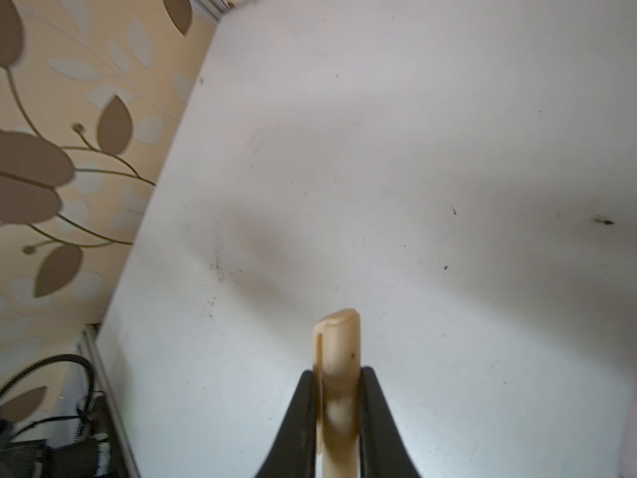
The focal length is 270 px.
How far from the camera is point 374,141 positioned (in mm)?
253

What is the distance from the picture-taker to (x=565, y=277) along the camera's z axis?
0.145 m

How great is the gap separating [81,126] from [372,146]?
596 millimetres

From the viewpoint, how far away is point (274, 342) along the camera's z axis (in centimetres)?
27.5

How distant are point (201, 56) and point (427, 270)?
71.8 cm

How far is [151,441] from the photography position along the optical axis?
37.5 centimetres

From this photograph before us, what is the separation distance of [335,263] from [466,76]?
0.185 meters

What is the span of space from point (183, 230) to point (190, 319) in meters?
0.146

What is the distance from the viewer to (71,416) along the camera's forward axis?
552 millimetres

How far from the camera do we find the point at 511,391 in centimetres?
15.0

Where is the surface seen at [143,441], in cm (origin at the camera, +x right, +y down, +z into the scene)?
(-23.5, 25.6, 38.7)

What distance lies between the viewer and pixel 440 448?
167 millimetres

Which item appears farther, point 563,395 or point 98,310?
point 98,310

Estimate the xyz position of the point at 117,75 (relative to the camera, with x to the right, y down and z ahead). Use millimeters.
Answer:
(-399, -307, 556)

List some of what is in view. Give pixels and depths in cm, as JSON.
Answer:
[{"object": "tan cap", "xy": [338, 343], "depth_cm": 8.5}]

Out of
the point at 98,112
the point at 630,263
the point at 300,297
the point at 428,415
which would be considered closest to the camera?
the point at 630,263

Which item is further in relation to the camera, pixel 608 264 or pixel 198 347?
pixel 198 347

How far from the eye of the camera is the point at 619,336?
127 millimetres
